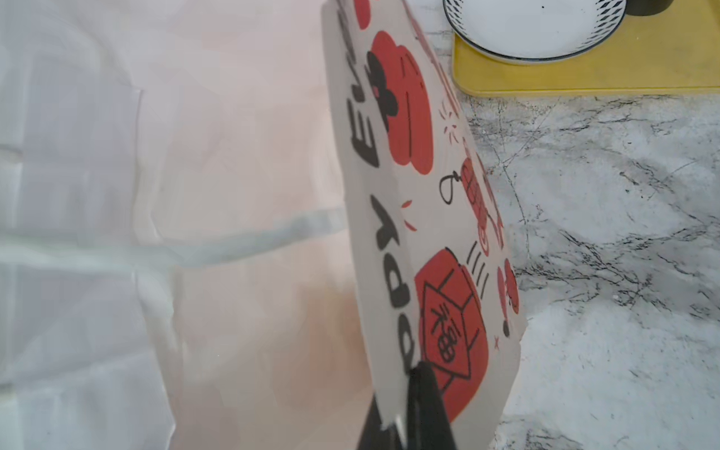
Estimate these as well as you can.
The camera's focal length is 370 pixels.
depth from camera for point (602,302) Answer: Looks like 30.7 cm.
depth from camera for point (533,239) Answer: Looks like 34.1 cm.
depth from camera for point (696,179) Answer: Looks like 32.4 cm.
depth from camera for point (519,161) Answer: Looks like 37.4 cm.
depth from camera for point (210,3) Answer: Looks like 14.8 cm.
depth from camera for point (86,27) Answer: Looks like 14.8 cm.
